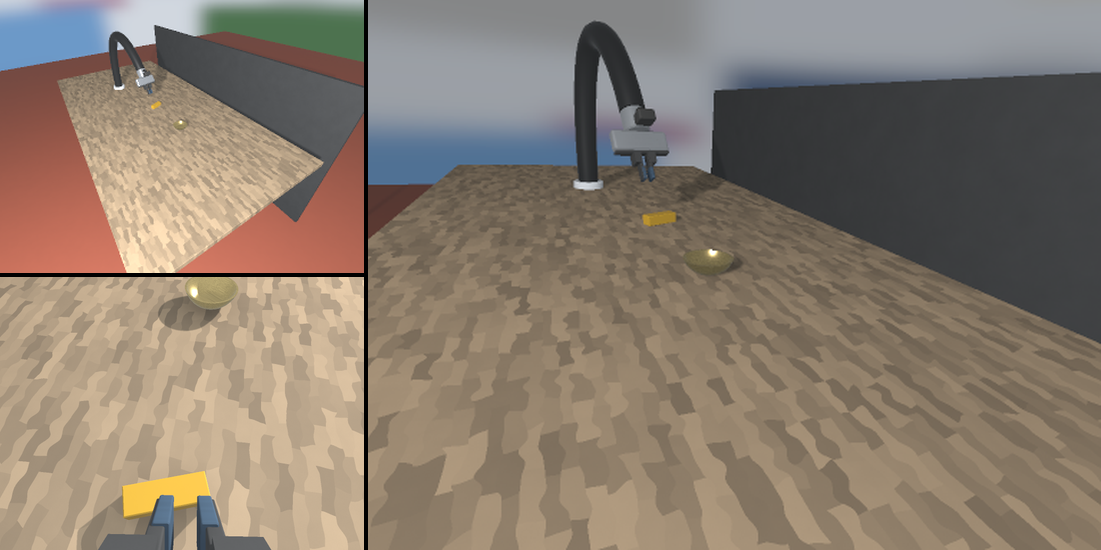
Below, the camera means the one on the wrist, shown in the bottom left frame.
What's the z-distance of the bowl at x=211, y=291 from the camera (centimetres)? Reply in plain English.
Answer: Somewhere near 37.2 centimetres.
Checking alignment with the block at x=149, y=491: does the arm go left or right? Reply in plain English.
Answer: For the block at x=149, y=491, it's left.
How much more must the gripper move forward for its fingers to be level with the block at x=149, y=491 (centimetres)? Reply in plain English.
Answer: Around 7.7 centimetres forward.
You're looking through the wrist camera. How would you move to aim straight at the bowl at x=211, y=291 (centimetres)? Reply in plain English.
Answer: Go 4.4 centimetres to the right and 26.1 centimetres up.
